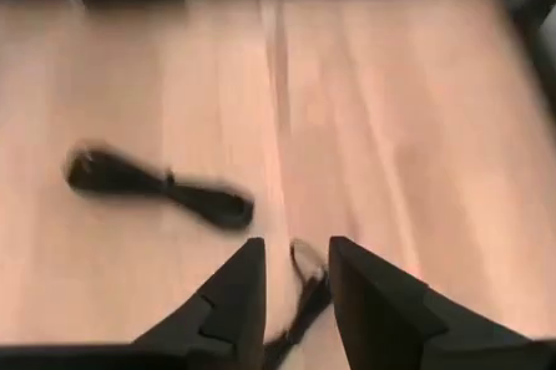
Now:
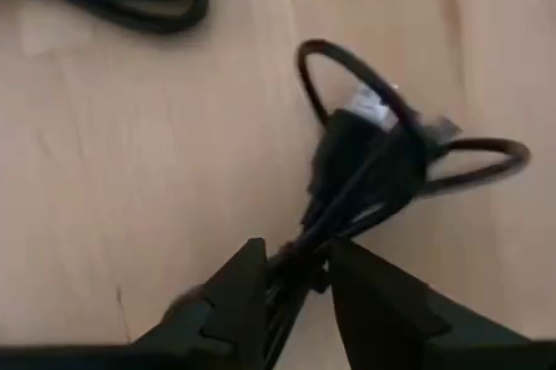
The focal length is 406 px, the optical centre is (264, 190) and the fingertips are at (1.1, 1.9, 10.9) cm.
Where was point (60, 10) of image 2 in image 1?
[181, 215]
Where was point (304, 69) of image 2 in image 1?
[292, 253]
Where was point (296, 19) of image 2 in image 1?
[288, 229]
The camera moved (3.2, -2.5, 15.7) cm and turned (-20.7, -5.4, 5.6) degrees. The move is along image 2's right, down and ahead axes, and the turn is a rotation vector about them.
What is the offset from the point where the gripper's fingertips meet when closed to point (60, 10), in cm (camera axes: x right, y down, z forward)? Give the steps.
Match in image 1: (181, 215)
Lens distortion: small
Corrected for the turn = (181, 215) rotated by (20.7, 5.4, -5.6) degrees = (214, 72)
Disparity in x = 214 − 60 = 154 px
Pixels from centre = 214 − 264 = -50 px
Depth = (focal length × move right − pixels from centre × move ahead) ÷ disparity = (406 × 3.2 − (-50) × 15.7) ÷ 154 = (1299.2 − (-785)) ÷ 154 = 2084.2 ÷ 154 = 13.5 cm
Right of the camera ≈ -6.9 cm
Down from the camera ≈ -6.1 cm
Offset = (right, down, depth) − fingertips = (-6.9, -6.1, 13.5) − (1.1, 1.9, 10.9) = (-8.0, -8.0, 2.6) cm
If I closed now, would that point be between the fingertips? no
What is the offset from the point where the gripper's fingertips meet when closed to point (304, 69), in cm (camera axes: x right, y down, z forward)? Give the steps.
Match in image 1: (292, 253)
Lens distortion: small
Corrected for the turn = (292, 253) rotated by (20.7, 5.4, -5.6) degrees = (331, 100)
Disparity in y = 100 − 69 = 31 px
Pixels from centre = 100 − 190 = -90 px
Depth = (focal length × move down − pixels from centre × move ahead) ÷ disparity = (406 × (-2.5) − (-90) × 15.7) ÷ 31 = (-1015 − (-1413)) ÷ 31 = 398 ÷ 31 = 12.8 cm
Right of the camera = (x − centre x) × depth ÷ focal length = (304 − 264) × 12.8 ÷ 406 = 1.3 cm
Down from the camera = (y − centre y) × depth ÷ focal length = (69 − 190) × 12.8 ÷ 406 = -3.8 cm
Offset = (right, down, depth) − fingertips = (1.3, -3.8, 12.8) − (1.1, 1.9, 10.9) = (0.2, -5.7, 1.9) cm
If I closed now, would that point be between the fingertips? no
